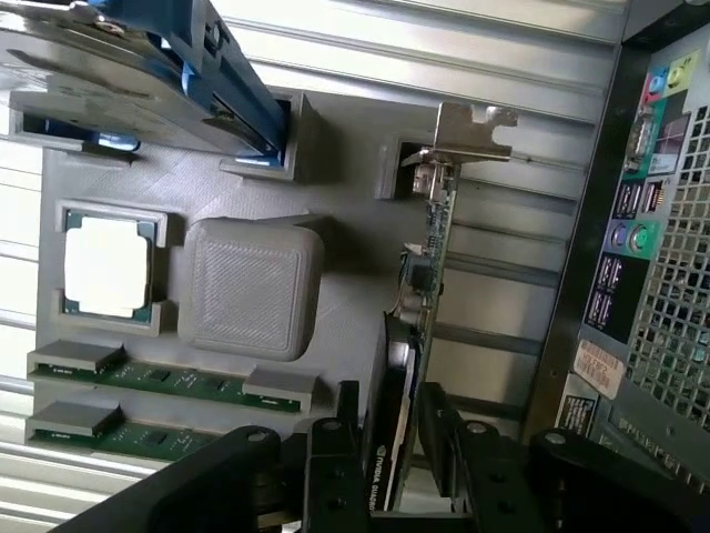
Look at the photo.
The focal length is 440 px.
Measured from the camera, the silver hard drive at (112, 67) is 9.3 cm away.
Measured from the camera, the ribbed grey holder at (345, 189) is 22.7 cm away.
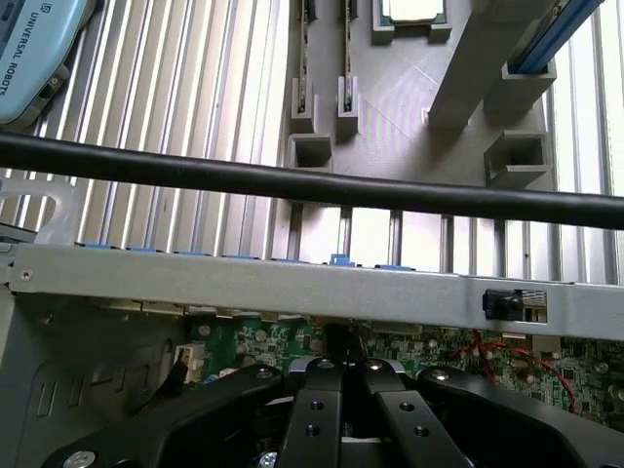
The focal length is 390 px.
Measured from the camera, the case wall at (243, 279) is 12.7 cm away.
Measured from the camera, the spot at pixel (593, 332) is 11.6 cm away.
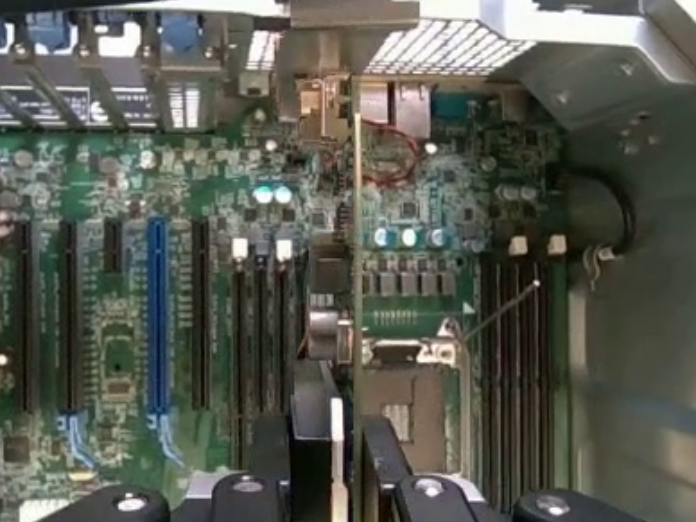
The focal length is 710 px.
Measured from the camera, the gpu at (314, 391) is 14.6 cm away.
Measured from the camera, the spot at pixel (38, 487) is 31.5 cm away.
